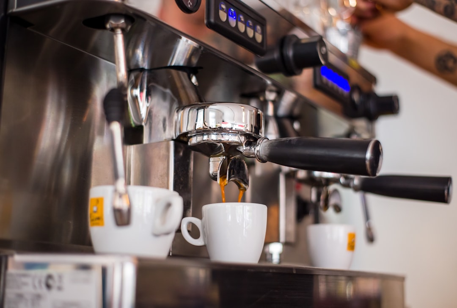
Judging by eye, the steam wand is 75.1 centimetres from the camera.
In this image, the depth of the white ceramic cup at (142, 223) is roughly 75.3 centimetres.
The width across the black rubber grip at (325, 154) works out to 3.2 centimetres.
To grasp the white ceramic cup at (142, 223), the gripper must open about 8.7 centimetres.
Seen from the camera, of the printed label on machine at (53, 289) and the black rubber grip at (325, 154) the further one is the black rubber grip.
The steam wand is approximately 1.6 centimetres in width.
